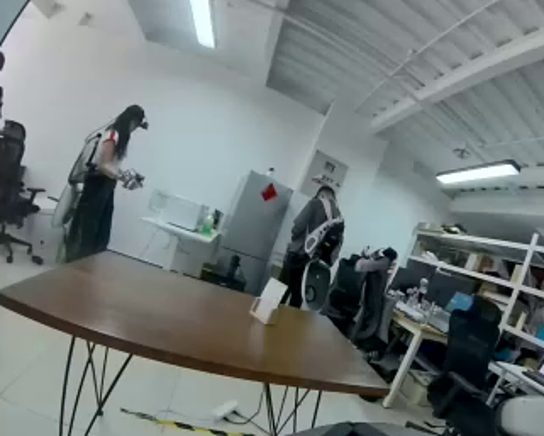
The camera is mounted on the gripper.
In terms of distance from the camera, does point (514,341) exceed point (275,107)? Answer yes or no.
No.
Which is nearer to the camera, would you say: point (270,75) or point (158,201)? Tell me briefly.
Of the two, point (270,75) and point (158,201), the one nearest the camera is point (158,201).
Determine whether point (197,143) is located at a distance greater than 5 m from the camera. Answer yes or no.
No.
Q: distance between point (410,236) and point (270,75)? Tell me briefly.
The distance of point (410,236) from point (270,75) is about 3.09 m.
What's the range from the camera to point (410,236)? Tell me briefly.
Point (410,236) has a depth from the camera of 3.65 m.
